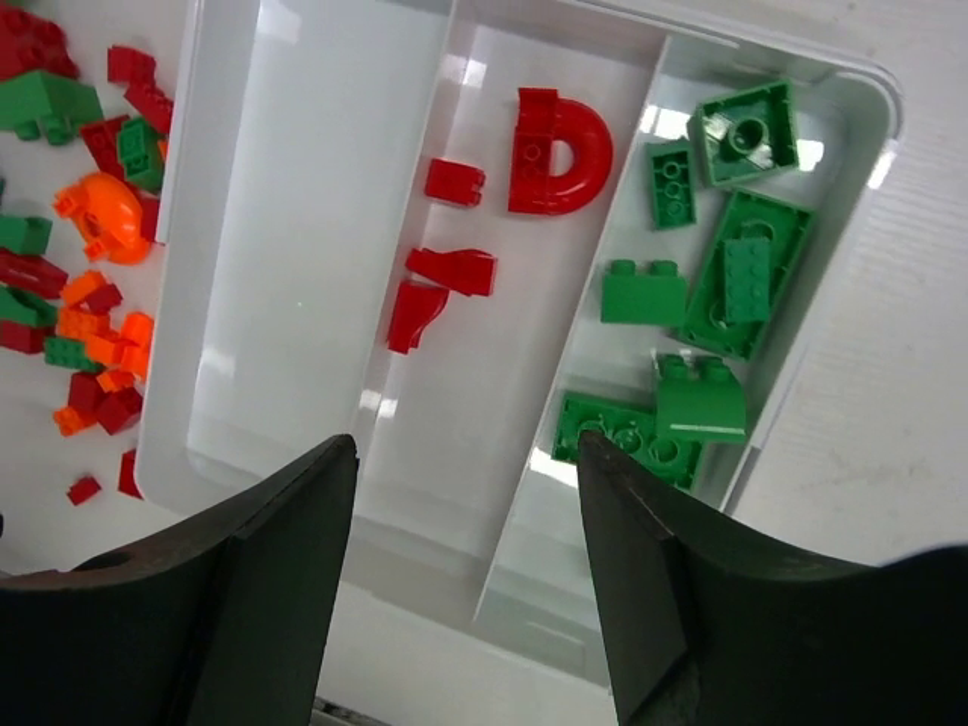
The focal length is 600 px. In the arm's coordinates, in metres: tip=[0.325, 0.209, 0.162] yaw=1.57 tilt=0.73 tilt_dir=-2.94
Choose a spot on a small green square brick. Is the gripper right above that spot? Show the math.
Small green square brick: pixel (637, 298)
Spot straight below the gripper: (528, 362)
Offset right in the image: about 0.047 m
Offset up in the image: about 0.031 m
Image right, in the arm's axes = (cos(yaw), sin(yaw)) = (cos(1.57), sin(1.57)) = (0.001, 1.000)
Image up, in the arm's axes = (-sin(yaw), cos(yaw)) = (-1.000, 0.001)
Move = offset right * image right + offset up * image up = 0.047 * (0.001, 1.000) + 0.031 * (-1.000, 0.001) = (-0.031, 0.047) m
New position = tip + move = (0.325, 0.209) + (-0.031, 0.047) = (0.294, 0.256) m
Length of the move = sqrt((-0.031)^2 + 0.047^2) = 0.056 m
Lined up (within 0.02 m)? 0.056 >= 0.02, so no
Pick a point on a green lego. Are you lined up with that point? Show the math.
Green lego: pixel (744, 132)
Spot straight below the gripper: (528, 362)
Offset right in the image: about 0.085 m
Offset up in the image: about 0.092 m
Image right, in the arm's axes = (cos(yaw), sin(yaw)) = (cos(1.57), sin(1.57)) = (0.001, 1.000)
Image up, in the arm's axes = (-sin(yaw), cos(yaw)) = (-1.000, 0.001)
Move = offset right * image right + offset up * image up = 0.085 * (0.001, 1.000) + 0.092 * (-1.000, 0.001) = (-0.092, 0.085) m
New position = tip + move = (0.325, 0.209) + (-0.092, 0.085) = (0.233, 0.294) m
Length of the move = sqrt((-0.092)^2 + 0.085^2) = 0.125 m
Lined up (within 0.02 m)? 0.125 >= 0.02, so no
